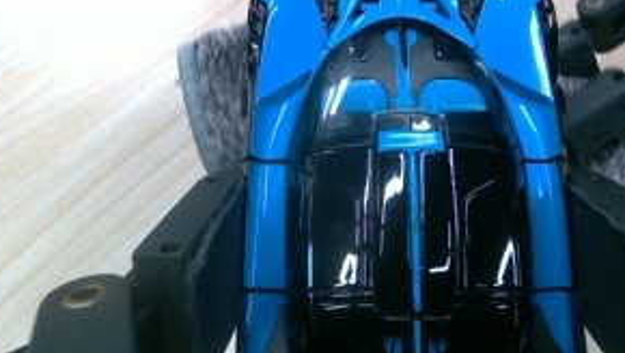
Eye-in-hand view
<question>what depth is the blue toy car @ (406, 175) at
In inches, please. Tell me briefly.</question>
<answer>In camera coordinates, the blue toy car @ (406, 175) has a depth of 3.1 in.</answer>
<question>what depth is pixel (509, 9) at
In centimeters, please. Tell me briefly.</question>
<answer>From the lens, pixel (509, 9) is about 8.6 cm away.</answer>
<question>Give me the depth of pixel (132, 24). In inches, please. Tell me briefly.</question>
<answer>Seen from the camera, pixel (132, 24) lies at a depth of 10.1 in.</answer>
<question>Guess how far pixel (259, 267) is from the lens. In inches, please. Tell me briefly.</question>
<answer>The range from the camera to pixel (259, 267) is 3.3 in.</answer>
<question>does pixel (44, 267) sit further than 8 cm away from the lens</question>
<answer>Yes</answer>
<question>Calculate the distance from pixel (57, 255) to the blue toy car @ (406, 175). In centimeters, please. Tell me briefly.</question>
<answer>Pixel (57, 255) and the blue toy car @ (406, 175) are 17.7 cm apart.</answer>
